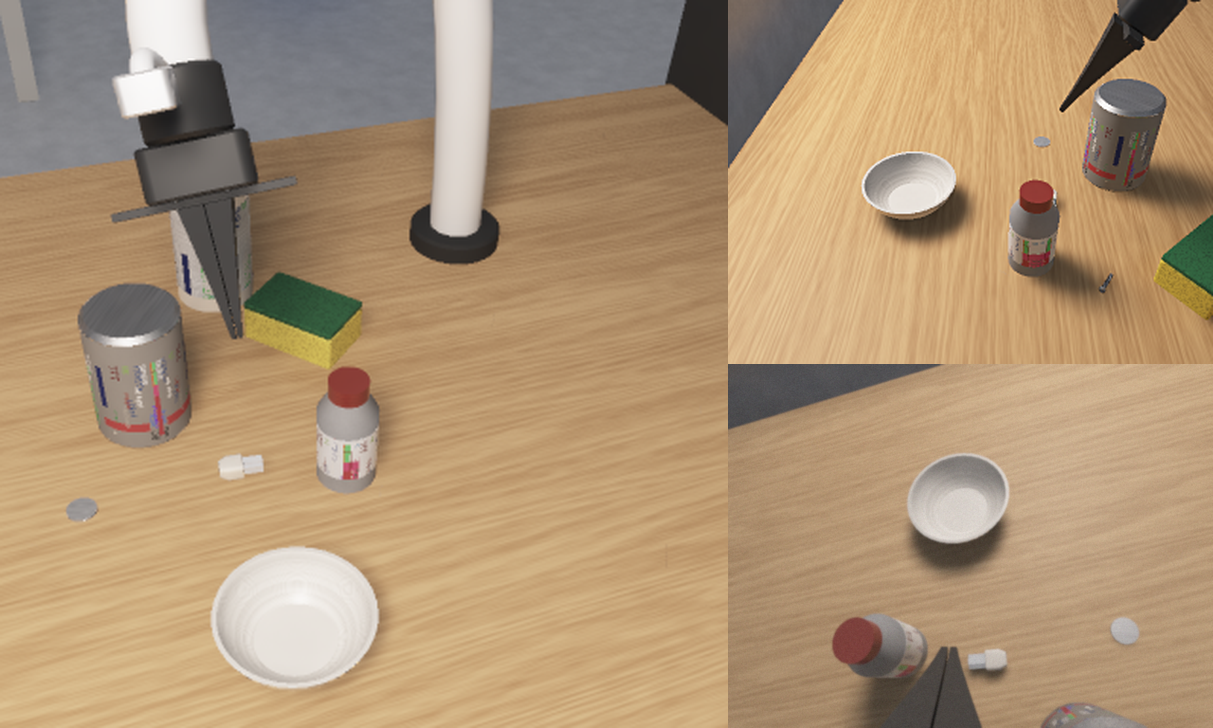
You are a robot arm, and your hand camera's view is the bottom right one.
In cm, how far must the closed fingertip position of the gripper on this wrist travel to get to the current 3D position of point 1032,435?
28.7

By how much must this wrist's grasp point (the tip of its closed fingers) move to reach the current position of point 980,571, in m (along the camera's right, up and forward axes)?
(0.021, 0.027, 0.152)

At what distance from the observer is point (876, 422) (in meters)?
0.41

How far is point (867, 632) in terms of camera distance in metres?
0.20

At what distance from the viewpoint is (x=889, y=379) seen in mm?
558

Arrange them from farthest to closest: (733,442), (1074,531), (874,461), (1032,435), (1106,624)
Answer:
(733,442) → (874,461) → (1032,435) → (1074,531) → (1106,624)

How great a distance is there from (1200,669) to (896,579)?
276 mm

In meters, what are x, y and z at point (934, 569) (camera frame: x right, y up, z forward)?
(-0.036, -0.025, 0.315)

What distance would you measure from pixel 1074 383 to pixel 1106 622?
29.2cm

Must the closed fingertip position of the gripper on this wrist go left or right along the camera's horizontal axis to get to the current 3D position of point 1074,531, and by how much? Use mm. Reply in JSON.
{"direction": "right", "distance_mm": 115}

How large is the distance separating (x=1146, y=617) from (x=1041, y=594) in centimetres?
8.8

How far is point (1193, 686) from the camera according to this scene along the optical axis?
0.24 m

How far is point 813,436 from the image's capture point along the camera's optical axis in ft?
1.40

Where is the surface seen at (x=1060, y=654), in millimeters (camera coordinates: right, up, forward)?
(78, -93, 263)

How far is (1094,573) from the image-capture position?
0.933 ft

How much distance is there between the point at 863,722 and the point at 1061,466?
318 millimetres

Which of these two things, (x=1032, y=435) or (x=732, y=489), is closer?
(x=1032, y=435)

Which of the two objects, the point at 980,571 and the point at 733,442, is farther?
the point at 733,442

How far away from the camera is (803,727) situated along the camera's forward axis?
0.28m

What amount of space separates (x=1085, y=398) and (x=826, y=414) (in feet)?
1.15

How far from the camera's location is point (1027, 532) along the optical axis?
0.31 m

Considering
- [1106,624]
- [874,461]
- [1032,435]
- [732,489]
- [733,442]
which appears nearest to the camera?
[1106,624]

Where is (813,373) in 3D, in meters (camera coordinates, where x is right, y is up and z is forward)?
(-0.268, 0.294, 0.524)

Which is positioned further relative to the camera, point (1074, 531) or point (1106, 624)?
point (1074, 531)

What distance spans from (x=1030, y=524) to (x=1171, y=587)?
5.38 inches

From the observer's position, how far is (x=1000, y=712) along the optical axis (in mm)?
254
